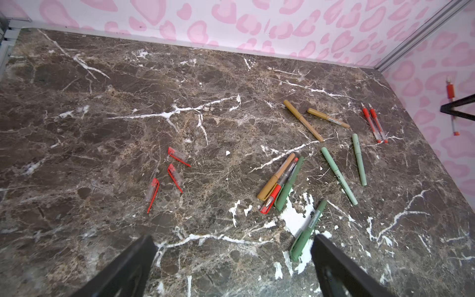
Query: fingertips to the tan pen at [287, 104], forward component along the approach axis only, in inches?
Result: 14.8 inches.
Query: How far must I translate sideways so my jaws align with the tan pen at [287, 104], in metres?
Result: 0.155 metres right.
